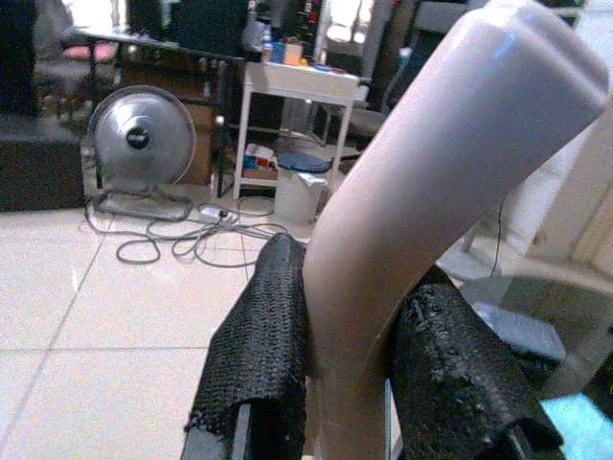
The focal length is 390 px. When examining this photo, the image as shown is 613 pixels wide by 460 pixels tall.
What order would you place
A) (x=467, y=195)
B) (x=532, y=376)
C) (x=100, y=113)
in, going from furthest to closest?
1. (x=100, y=113)
2. (x=532, y=376)
3. (x=467, y=195)

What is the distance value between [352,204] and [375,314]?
20 mm

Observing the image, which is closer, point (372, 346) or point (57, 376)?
point (372, 346)

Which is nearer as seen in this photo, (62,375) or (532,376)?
(532,376)

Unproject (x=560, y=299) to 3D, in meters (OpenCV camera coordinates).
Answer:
(0.536, 0.149, 0.821)

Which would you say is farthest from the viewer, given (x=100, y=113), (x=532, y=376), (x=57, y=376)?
(x=100, y=113)

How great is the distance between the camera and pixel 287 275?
7.6 cm

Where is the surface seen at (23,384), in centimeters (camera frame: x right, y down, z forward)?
(-62.3, 34.0, 84.8)

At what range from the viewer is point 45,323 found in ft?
3.27

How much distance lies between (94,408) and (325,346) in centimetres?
95.2

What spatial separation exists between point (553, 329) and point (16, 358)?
112.6 cm

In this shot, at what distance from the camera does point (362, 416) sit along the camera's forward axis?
0.09 meters

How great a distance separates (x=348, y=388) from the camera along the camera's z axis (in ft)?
0.26

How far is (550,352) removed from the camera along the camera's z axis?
606mm

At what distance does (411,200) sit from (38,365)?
1.09 meters

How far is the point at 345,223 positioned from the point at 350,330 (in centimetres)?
2.0

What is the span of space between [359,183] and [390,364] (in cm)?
3.6

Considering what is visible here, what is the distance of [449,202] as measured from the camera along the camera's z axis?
0.06 meters

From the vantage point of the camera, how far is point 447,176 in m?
0.06

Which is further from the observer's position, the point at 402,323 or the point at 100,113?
the point at 100,113

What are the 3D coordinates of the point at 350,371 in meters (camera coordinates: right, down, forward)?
(0.008, 0.028, 0.077)

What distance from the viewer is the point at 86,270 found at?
47.32 inches

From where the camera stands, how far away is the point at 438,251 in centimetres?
6.9
